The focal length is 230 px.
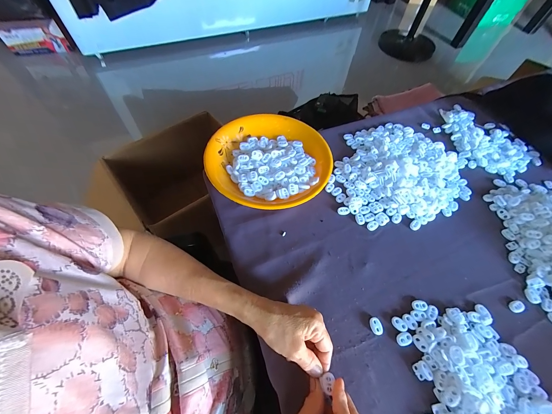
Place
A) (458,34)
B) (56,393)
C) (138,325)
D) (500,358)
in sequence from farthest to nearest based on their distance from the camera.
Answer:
(458,34)
(500,358)
(138,325)
(56,393)

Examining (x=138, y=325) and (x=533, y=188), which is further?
(x=533, y=188)

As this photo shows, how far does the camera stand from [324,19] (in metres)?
2.278

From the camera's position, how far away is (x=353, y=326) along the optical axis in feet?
1.115

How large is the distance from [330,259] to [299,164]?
7.55 inches

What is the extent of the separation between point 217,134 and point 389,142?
1.264 feet

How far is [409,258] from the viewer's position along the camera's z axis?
15.83 inches

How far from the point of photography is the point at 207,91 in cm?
251.1

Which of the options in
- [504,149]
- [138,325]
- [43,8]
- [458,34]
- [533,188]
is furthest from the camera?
[458,34]

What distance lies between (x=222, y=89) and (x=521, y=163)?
257.8 centimetres

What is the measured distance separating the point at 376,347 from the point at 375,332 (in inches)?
0.73

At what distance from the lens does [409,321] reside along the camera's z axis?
0.343 m

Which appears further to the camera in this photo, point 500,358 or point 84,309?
point 500,358

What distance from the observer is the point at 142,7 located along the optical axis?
1846 millimetres

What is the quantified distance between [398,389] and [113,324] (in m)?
0.344

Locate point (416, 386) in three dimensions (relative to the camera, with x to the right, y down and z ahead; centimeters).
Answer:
(18.3, 23.3, 30.6)

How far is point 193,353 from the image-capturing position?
0.261 meters

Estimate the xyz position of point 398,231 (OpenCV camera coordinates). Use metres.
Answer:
(0.224, 0.045, 0.429)

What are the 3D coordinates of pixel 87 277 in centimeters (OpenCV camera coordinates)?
(-17.9, 6.7, 22.2)

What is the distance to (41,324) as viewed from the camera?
159 millimetres

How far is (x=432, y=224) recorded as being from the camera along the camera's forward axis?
1.440 ft

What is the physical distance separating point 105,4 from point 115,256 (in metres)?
2.366

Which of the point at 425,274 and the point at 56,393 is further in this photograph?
the point at 425,274
